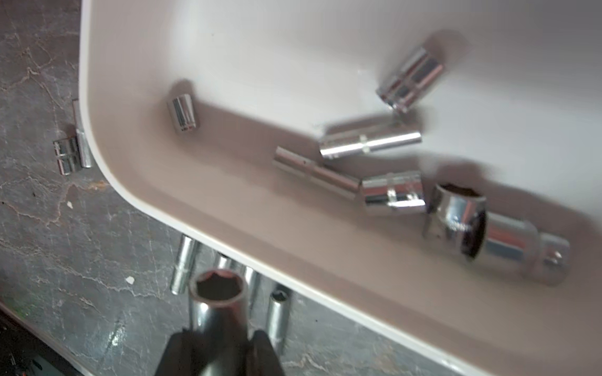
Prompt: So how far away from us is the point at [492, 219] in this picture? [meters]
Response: 0.18 m

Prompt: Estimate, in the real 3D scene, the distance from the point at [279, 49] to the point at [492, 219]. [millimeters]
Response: 124 mm

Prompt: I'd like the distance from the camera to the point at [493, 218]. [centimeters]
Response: 18 cm

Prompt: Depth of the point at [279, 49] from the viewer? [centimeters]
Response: 19 cm

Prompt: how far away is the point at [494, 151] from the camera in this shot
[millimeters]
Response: 184 mm

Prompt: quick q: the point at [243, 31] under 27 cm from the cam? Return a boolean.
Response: True

